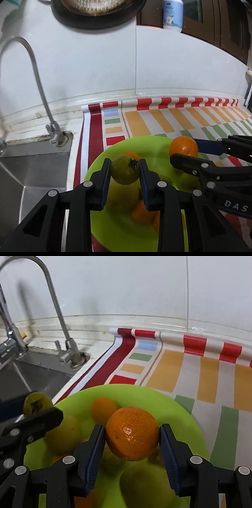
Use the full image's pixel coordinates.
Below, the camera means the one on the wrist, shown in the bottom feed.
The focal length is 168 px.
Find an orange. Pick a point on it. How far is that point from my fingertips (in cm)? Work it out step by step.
Where the fingertips would meet: at (133, 429), depth ≈ 12.9 cm
Orange: at (132, 433), depth ≈ 10.7 cm
Ahead = object depth - fingertip depth = 10.7 - 12.9 = -2.2 cm
Right of the fingertips ≈ -0.1 cm
Down from the fingertips ≈ -0.3 cm
Total distance = sqrt(ahead^2 + right^2 + down^2) = sqrt((-2.2)^2 + (-0.1)^2 + (-0.3)^2) = 2.2 cm
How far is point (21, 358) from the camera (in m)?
0.441
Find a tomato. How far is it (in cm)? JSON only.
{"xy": [37, 403], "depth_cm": 12.5}
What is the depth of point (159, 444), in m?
0.110
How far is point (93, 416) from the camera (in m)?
0.199
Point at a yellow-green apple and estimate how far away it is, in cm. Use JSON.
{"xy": [145, 488], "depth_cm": 10.9}
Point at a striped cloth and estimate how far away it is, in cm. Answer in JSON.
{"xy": [251, 391], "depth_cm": 21.6}
